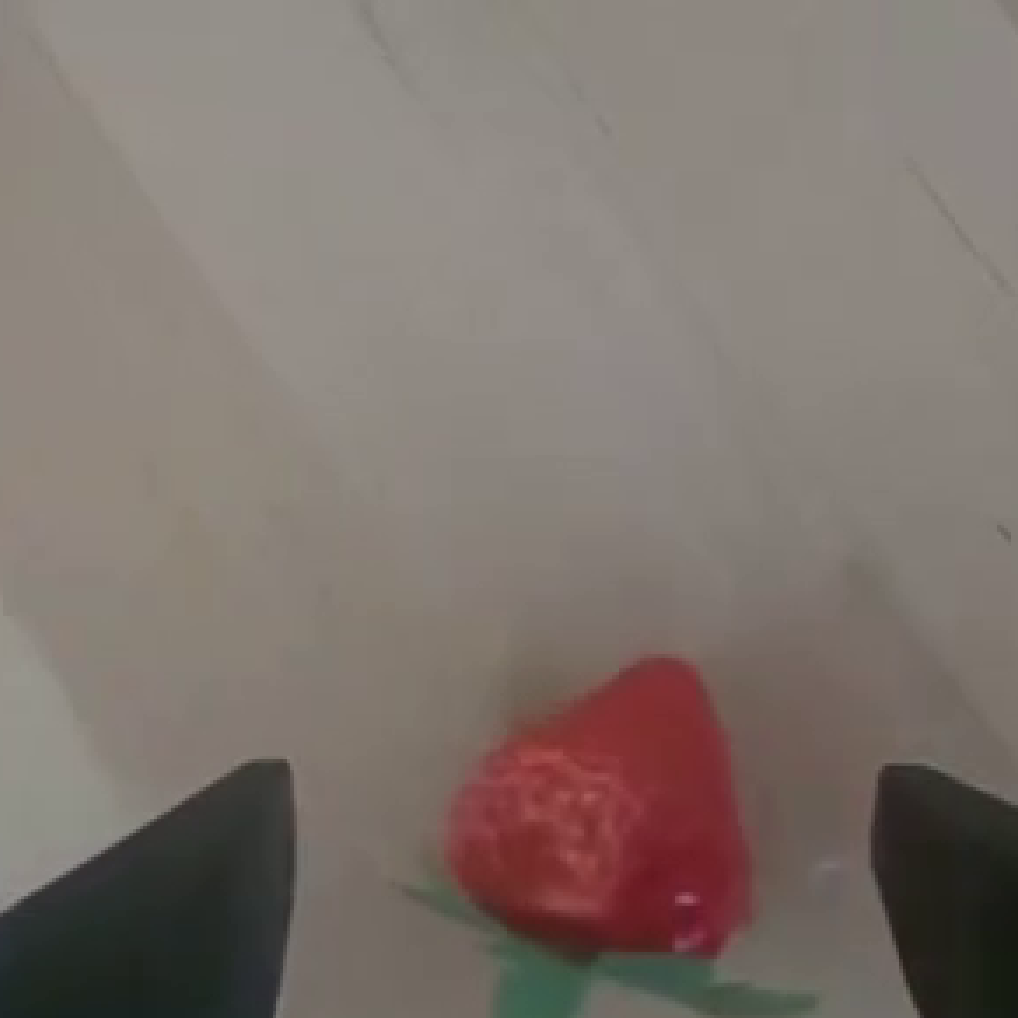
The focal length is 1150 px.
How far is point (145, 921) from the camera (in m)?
0.072
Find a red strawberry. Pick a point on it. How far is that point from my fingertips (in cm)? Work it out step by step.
Where the fingertips would meet: at (626, 829), depth ≈ 10.9 cm
Red strawberry: at (596, 844), depth ≈ 10.8 cm
Forward = object depth − fingertip depth = 10.8 − 10.9 = -0.1 cm
Right of the fingertips ≈ -0.3 cm
Down from the fingertips ≈ 0.1 cm
Straight-line distance = √(forward² + right² + down²) = √((-0.1)² + (-0.3)² + 0.1²) = 0.3 cm
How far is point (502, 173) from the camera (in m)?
0.139
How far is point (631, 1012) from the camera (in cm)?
13.8
